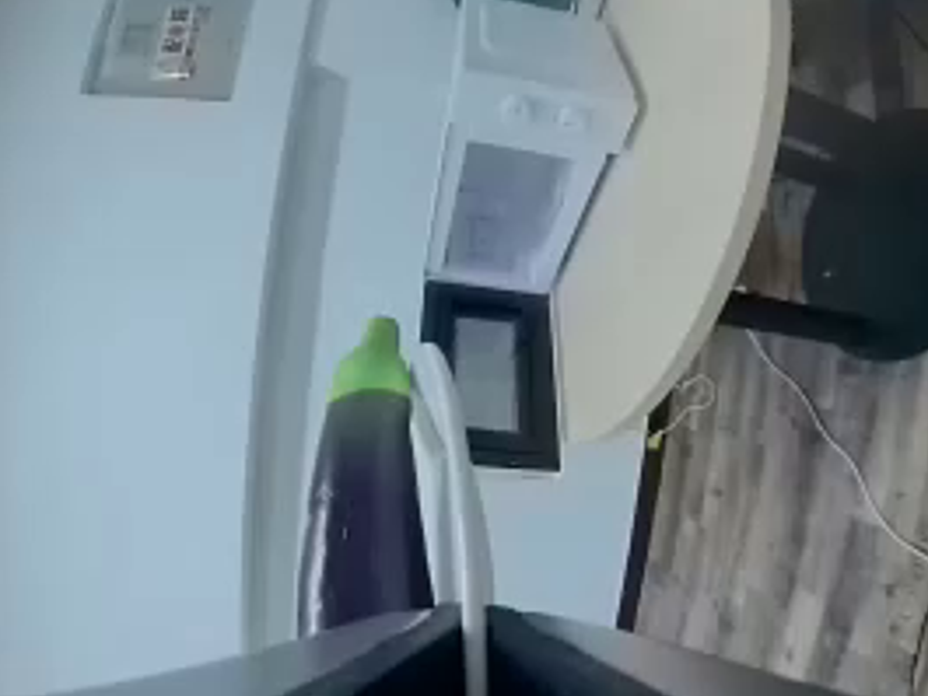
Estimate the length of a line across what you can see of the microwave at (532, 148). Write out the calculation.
True size ≈ 23.9 cm
Opposite edges: (446, 137), (606, 158)
Size in pixels = √((606 − 446)² + (158 − 137)²) = 161 px
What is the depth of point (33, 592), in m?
1.459
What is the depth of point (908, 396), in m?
0.933
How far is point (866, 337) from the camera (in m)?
1.030
